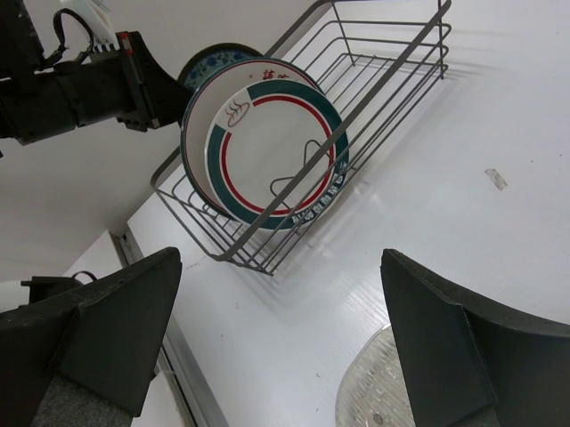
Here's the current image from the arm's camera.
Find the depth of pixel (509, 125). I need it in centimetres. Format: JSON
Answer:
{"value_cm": 39.1}
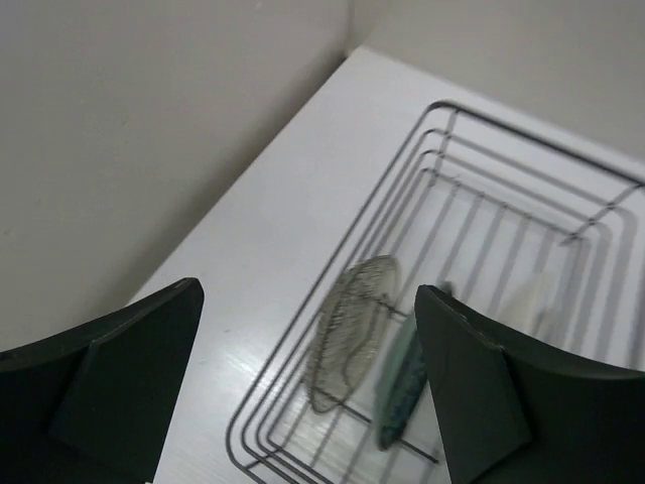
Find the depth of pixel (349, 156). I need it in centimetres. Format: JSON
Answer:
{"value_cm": 53.1}
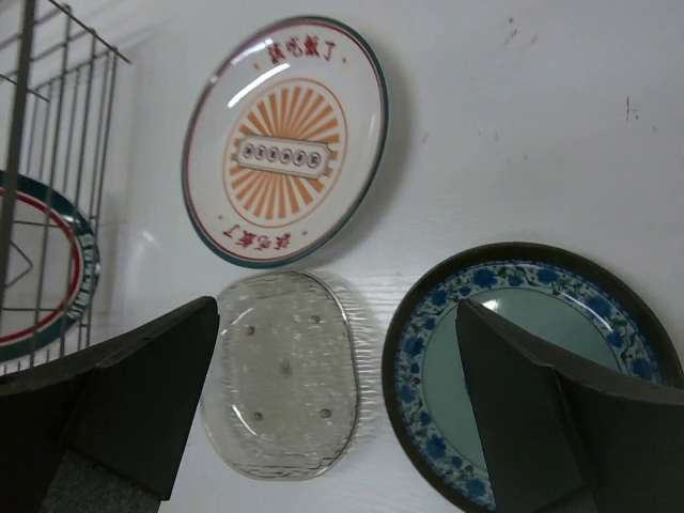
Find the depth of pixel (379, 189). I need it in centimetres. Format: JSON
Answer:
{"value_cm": 29.5}
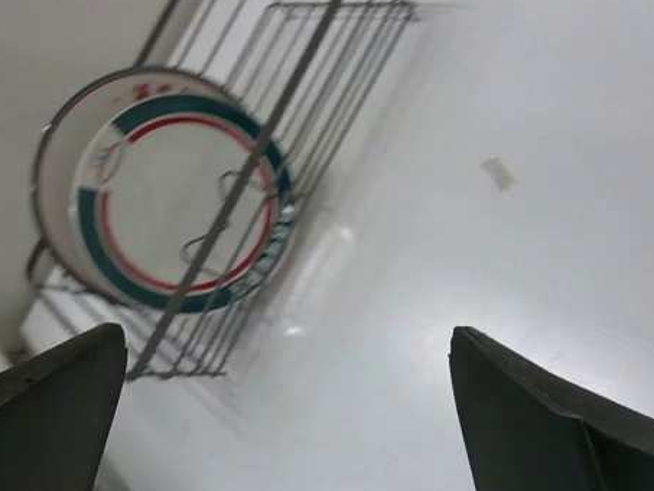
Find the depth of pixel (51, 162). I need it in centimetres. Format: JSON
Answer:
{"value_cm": 40.9}
